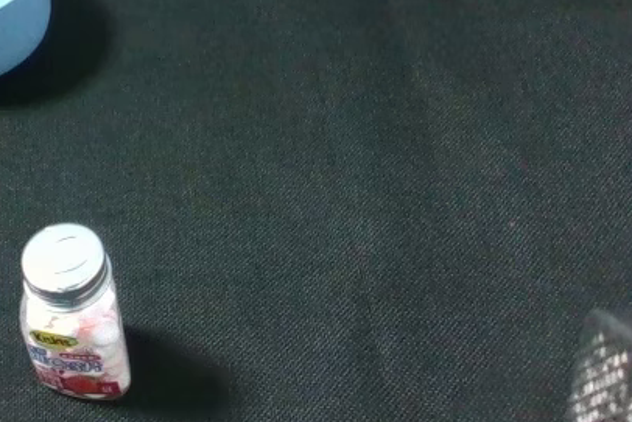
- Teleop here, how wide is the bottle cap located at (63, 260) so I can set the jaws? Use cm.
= 3.0
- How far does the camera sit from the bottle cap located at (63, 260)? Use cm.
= 34.3
